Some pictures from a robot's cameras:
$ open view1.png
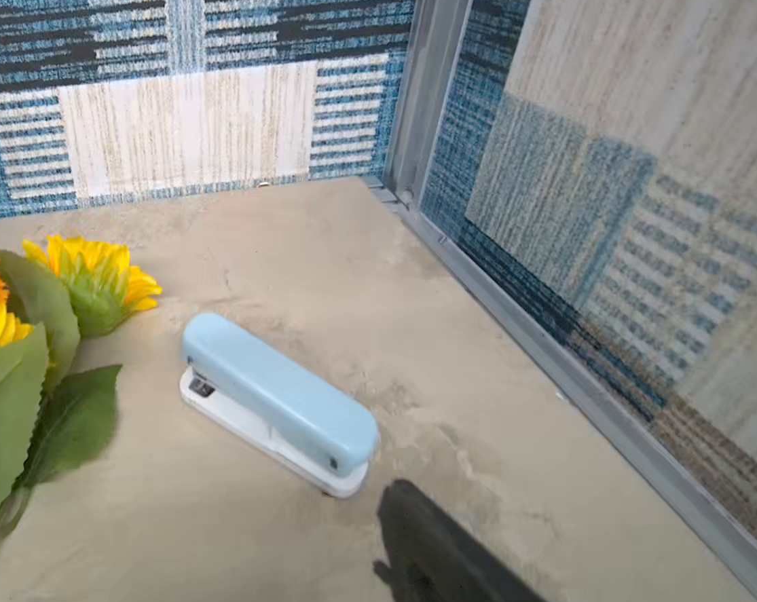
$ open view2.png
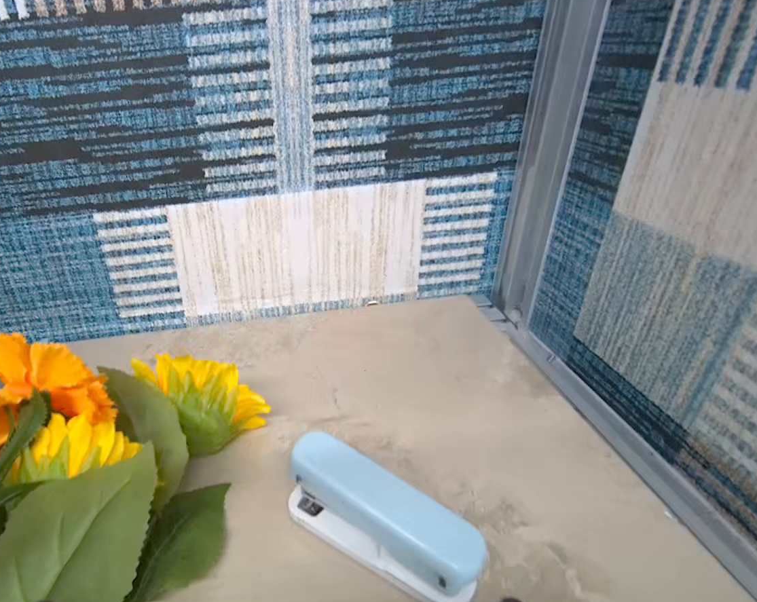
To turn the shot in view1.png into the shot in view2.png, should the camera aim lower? no
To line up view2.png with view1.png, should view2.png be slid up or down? up
